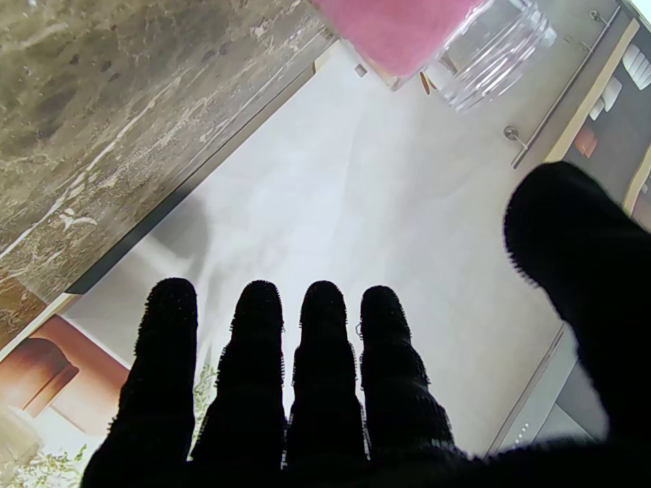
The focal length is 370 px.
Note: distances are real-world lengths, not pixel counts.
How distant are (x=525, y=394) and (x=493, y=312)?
0.488ft

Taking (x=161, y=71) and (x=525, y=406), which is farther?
(x=525, y=406)

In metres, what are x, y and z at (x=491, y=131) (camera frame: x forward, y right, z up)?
(0.706, 0.318, 0.215)

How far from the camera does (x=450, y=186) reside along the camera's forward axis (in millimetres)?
665

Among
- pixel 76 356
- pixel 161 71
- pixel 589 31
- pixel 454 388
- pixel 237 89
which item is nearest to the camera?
pixel 161 71

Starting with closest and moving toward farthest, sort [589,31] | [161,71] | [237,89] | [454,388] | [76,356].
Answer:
[161,71], [237,89], [76,356], [454,388], [589,31]

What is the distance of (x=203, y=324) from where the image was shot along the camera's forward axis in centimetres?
51.4

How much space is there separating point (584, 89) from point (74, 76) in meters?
0.946

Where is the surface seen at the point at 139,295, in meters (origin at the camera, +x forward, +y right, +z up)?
(0.493, -0.247, -0.069)

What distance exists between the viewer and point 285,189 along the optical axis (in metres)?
0.585

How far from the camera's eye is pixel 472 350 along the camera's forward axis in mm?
623

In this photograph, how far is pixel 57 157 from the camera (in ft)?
0.644

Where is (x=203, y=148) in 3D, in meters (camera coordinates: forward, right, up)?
(0.414, -0.136, 0.107)

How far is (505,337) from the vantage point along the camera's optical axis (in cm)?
63.9

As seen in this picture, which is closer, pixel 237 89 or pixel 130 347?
pixel 237 89

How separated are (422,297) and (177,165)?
428 millimetres

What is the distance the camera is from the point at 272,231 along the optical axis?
56.9 centimetres

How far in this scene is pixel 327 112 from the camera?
2.063 ft

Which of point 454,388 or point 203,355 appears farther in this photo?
point 454,388

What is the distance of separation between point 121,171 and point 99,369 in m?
0.307

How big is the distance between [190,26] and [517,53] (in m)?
0.168

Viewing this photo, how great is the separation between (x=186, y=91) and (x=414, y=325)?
19.08 inches

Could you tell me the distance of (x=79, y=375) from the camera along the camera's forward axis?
17.97 inches
